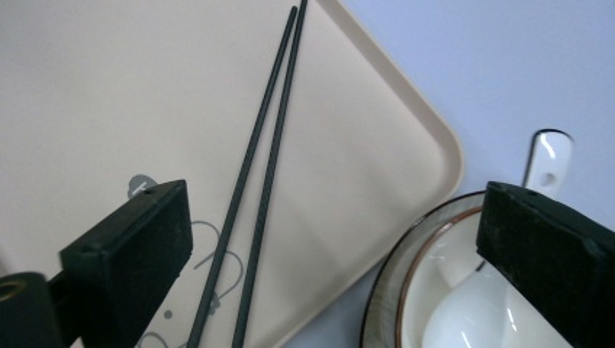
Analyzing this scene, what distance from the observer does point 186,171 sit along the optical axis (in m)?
0.196

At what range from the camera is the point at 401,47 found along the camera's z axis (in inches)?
9.30

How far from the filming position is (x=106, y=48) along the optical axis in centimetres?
20.9

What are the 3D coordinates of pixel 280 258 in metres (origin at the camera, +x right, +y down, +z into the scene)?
(-0.016, 0.051, 0.189)

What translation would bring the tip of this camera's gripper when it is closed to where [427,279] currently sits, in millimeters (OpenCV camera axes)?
(48, 43, 35)

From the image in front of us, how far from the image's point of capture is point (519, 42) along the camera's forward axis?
0.249 metres

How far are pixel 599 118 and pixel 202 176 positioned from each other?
296mm

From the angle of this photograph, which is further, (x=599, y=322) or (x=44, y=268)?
(x=44, y=268)

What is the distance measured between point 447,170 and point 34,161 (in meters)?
0.260

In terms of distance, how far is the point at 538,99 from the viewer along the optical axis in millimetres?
238

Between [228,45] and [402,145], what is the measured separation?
13.9cm

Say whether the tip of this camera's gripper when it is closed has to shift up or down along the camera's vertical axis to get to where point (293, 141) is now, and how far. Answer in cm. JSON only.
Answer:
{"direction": "up", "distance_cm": 2.8}

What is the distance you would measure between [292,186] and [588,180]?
214 millimetres

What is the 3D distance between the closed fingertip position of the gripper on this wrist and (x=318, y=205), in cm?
8.8

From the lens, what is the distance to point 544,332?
169 millimetres

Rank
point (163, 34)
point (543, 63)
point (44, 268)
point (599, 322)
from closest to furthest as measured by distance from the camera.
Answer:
1. point (599, 322)
2. point (44, 268)
3. point (163, 34)
4. point (543, 63)

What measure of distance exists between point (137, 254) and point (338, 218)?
14.6cm

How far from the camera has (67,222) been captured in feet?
0.598

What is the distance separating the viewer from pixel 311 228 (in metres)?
0.196

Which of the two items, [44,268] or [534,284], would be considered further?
[44,268]

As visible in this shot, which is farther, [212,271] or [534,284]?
[212,271]

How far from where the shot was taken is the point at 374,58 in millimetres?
223

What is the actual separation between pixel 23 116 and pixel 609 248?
10.75 inches

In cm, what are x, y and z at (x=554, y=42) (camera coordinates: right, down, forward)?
(20.0, -10.5, 25.2)

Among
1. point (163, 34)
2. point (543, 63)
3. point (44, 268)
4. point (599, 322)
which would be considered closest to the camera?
point (599, 322)

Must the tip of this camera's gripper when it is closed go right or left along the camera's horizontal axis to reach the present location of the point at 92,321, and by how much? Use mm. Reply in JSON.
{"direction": "left", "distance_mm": 48}

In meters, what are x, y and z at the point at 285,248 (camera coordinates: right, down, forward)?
(-0.013, 0.046, 0.191)
